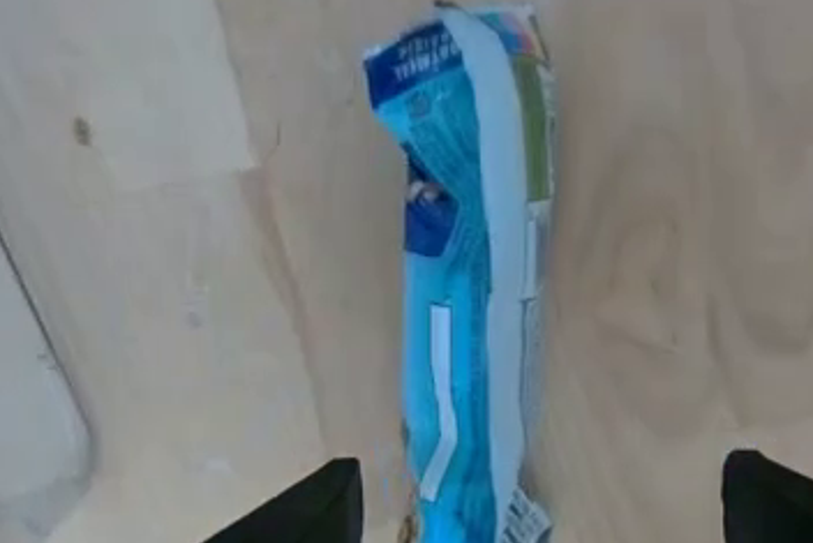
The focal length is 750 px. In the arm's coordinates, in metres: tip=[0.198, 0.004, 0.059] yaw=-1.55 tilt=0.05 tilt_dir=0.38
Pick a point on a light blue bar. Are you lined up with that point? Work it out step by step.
Light blue bar: at (467, 424)
Going straight down, the gripper lands at: (522, 371)
Error right in the image ≈ -0.011 m
Error up in the image ≈ -0.011 m
Image right, in the arm's axes = (cos(yaw), sin(yaw)) = (cos(-1.55), sin(-1.55)) = (0.021, -1.000)
Image up, in the arm's axes = (-sin(yaw), cos(yaw)) = (1.000, 0.021)
Move = error right × image right + error up × image up = -0.011 × (0.021, -1.000) + (-0.011) × (1.000, 0.021) = (-0.011, 0.011) m
Goal = tip + move = (0.198, 0.004) + (-0.011, 0.011) = (0.187, 0.015) m
Distance to move = √((-0.011)² + 0.011²) = 0.016 m
Lined up (within 0.02 m)? 0.016 < 0.02, so yes
